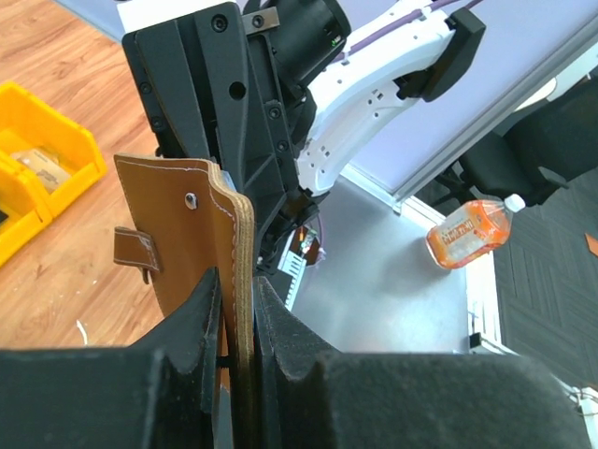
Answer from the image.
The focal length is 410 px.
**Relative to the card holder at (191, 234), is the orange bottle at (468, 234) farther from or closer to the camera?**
Farther.

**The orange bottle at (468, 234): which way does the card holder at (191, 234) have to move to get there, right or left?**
Right.

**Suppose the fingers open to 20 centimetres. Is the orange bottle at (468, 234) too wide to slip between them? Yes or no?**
No.

